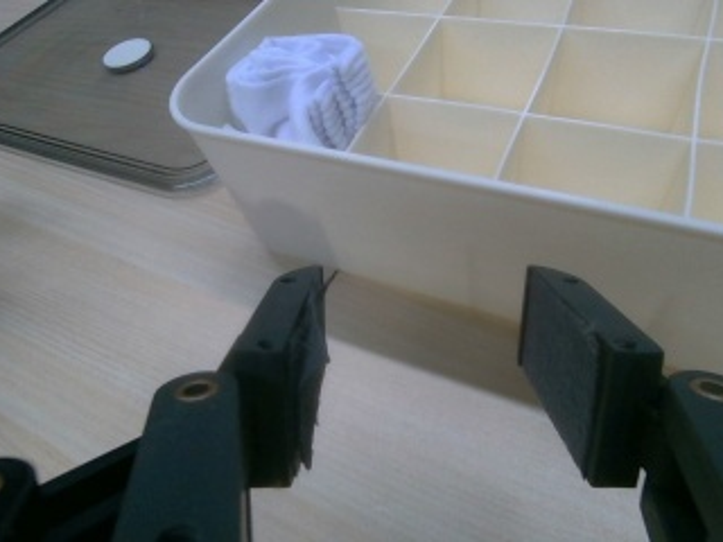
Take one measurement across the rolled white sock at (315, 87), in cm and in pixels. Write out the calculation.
Actual span ~ 6.5 cm
Edge pixels: (225, 73), (379, 98)
Span in the image = sqrt((379 - 225)**2 + (98 - 73)**2) = 156 px
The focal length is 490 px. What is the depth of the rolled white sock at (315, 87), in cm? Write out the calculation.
Distance = focal length * actual span / span in the image = 490 * 6.5 / 156 = 20.4 cm
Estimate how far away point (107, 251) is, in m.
0.24
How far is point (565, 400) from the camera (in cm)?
8.2
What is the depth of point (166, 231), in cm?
24.6
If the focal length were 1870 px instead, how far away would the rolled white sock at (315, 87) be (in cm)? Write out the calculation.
Distance = focal length * actual span / span in the image = 1870 * 6.5 / 156 = 77.9 cm
